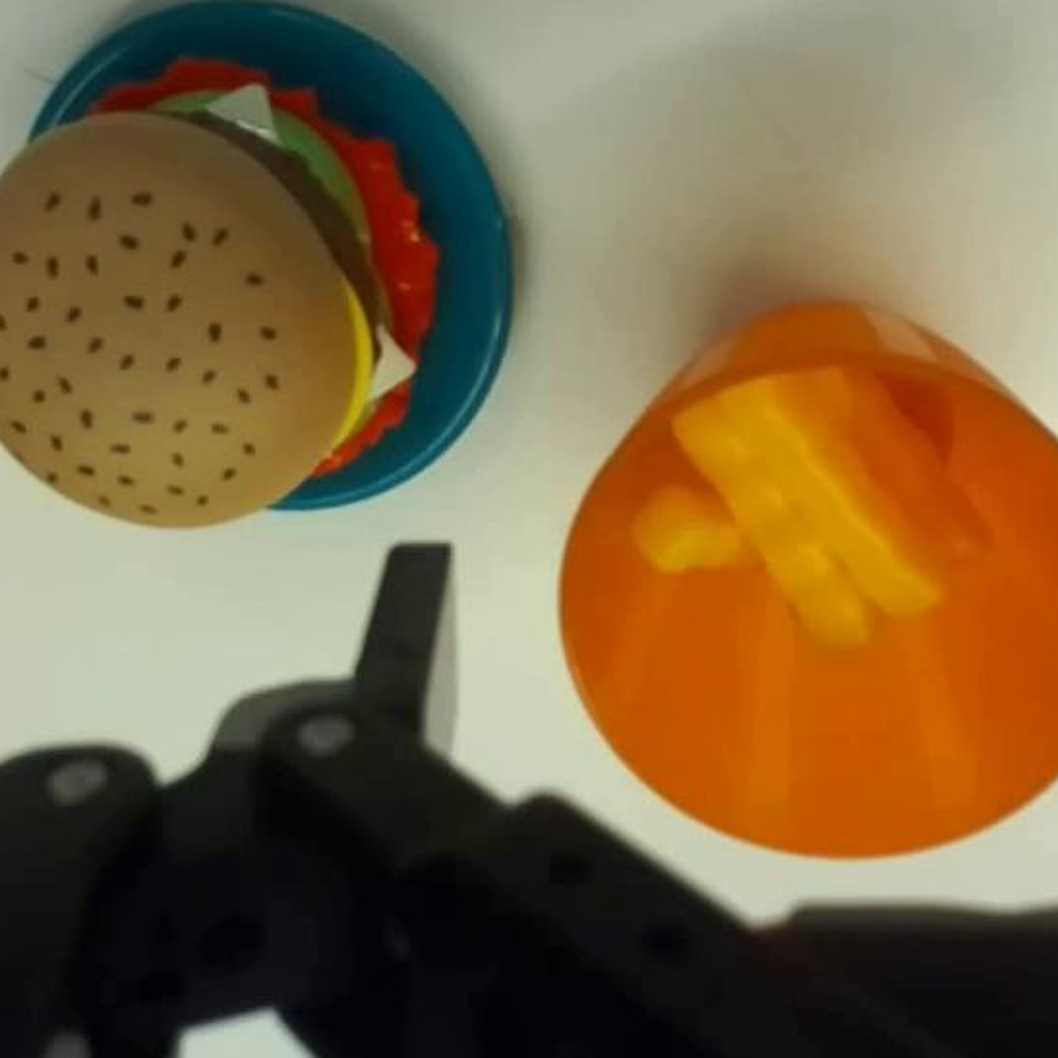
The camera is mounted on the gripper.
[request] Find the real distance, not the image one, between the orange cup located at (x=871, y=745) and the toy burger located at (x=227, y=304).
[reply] 0.121 metres
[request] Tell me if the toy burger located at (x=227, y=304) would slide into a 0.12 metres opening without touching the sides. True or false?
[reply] true
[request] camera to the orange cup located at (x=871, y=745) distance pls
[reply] 0.223 metres
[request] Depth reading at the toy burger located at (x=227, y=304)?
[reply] 0.212 metres
